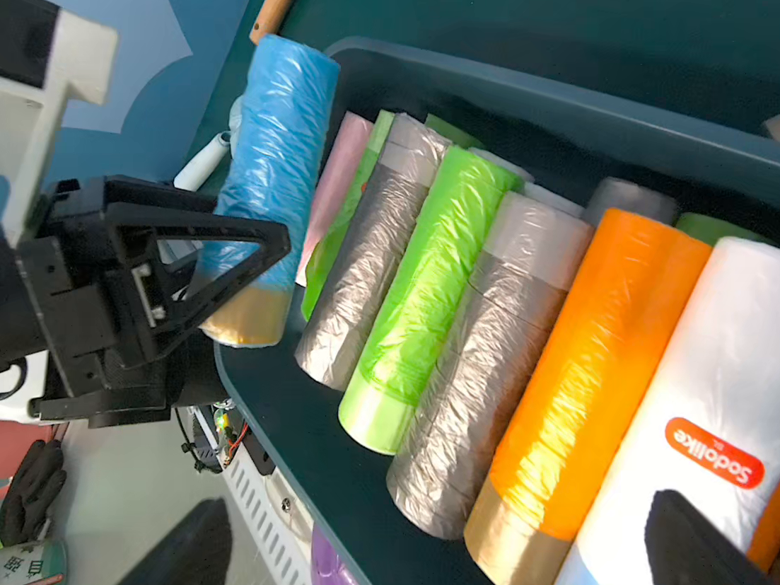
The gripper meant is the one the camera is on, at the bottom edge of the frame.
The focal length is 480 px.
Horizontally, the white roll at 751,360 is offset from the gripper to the right.
